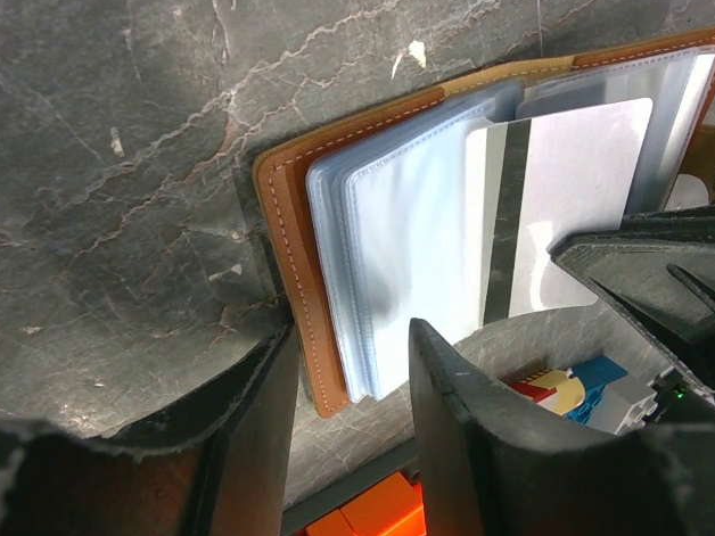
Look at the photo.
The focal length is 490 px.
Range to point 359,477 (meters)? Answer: The z-distance from the camera to point 359,477 is 0.218 meters.
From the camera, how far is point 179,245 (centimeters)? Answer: From the viewpoint of this photo, point 179,245 is 11.6 centimeters away.
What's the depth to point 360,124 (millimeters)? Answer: The z-distance from the camera to point 360,124 is 122 millimeters.
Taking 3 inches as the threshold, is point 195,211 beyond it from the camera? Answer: Yes.
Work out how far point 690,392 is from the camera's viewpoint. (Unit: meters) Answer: Point 690,392 appears at a camera distance of 0.462 meters.
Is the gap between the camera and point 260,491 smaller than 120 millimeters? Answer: Yes.
